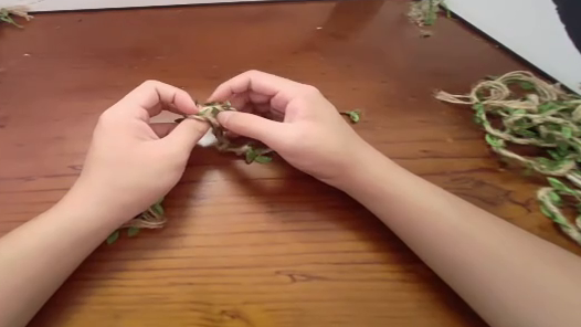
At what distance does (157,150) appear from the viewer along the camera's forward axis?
0.22 m

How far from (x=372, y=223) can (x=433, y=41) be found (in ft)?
1.08

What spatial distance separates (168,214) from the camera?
0.27 meters

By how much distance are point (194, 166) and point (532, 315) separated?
0.22 meters

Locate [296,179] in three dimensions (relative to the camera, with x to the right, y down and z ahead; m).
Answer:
(0.003, 0.016, 0.316)

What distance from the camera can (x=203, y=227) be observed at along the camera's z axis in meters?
0.27

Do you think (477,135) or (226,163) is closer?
(226,163)

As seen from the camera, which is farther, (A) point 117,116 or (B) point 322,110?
(B) point 322,110

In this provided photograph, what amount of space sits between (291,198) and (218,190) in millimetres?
57

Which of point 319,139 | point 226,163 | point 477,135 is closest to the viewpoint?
point 319,139

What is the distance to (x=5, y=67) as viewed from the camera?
0.30 meters

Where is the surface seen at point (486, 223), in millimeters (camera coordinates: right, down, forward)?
(104, 39, 261)

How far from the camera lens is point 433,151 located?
14.11 inches

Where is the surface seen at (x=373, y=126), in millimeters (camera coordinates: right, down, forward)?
(73, -47, 358)

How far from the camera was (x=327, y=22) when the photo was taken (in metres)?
0.46

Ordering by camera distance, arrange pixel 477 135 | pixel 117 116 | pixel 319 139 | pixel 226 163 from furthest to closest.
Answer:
pixel 477 135
pixel 226 163
pixel 319 139
pixel 117 116

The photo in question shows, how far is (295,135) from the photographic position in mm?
238

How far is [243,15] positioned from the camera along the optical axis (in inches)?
17.21

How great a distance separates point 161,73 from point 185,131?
0.15 meters

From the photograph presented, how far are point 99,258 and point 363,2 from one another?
549mm

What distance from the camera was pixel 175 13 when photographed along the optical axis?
16.16 inches

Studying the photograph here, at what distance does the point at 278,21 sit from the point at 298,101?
270 mm

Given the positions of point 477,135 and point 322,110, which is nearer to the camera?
point 322,110
